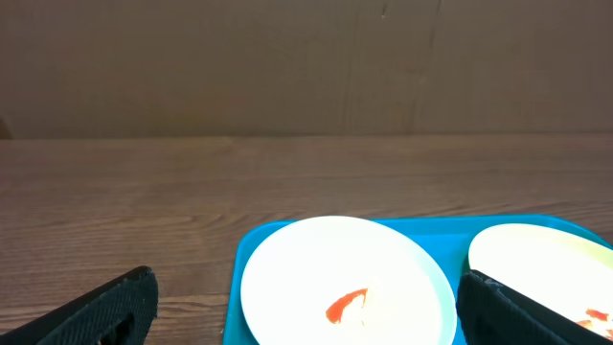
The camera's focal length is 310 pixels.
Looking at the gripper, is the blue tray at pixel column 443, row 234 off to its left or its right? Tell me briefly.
Right!
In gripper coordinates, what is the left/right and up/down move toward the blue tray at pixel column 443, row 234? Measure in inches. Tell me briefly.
Shift 6.4 inches right and 6.1 inches down.
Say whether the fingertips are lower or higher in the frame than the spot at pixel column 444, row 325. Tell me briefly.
The fingertips are higher in the frame.
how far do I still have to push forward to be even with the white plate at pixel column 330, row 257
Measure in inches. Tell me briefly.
I'd say 7.2 inches.
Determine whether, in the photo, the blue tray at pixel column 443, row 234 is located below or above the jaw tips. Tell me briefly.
In the photo, the blue tray at pixel column 443, row 234 is above the jaw tips.
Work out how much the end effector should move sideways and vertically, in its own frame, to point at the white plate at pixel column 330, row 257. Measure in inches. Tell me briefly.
It's 1.0 inches right and 5.9 inches down.
